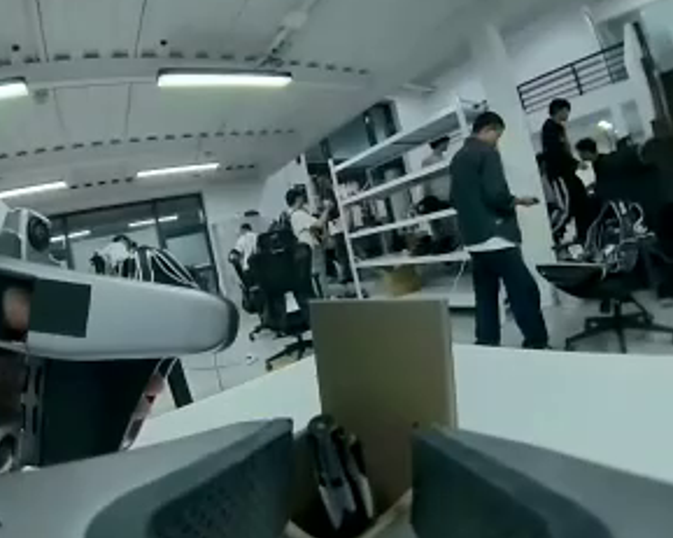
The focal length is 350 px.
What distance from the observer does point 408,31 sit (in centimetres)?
302.9

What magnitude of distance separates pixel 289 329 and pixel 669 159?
2.836 meters

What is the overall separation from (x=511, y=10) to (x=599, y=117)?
5262mm

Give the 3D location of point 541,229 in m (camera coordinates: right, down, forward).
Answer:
(1.700, -0.322, 2.642)

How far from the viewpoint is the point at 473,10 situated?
265.3 cm

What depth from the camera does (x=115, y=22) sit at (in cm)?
201.2

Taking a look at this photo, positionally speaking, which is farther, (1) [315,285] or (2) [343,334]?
(1) [315,285]

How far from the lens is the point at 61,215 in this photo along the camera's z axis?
15.709ft

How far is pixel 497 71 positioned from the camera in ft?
8.686

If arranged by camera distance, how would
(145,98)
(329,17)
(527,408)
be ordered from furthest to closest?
(145,98), (329,17), (527,408)

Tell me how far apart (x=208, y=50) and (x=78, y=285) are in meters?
3.461

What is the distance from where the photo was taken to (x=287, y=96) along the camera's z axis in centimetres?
407.1

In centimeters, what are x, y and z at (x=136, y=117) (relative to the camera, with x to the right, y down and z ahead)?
(-234.2, -174.2, 358.7)

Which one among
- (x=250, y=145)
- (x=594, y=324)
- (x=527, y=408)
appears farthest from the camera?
(x=250, y=145)

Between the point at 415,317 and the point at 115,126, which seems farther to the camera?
the point at 115,126

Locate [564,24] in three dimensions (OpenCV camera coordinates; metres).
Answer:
(4.855, -5.220, 5.705)

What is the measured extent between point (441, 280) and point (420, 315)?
12.814ft

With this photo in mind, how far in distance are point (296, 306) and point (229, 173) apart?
346.7 centimetres

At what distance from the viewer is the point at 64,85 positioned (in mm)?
2246

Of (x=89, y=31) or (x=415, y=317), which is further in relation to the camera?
(x=89, y=31)

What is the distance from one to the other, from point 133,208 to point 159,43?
11.549ft

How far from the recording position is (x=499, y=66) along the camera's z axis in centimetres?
262.4

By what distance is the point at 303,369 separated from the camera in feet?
1.863
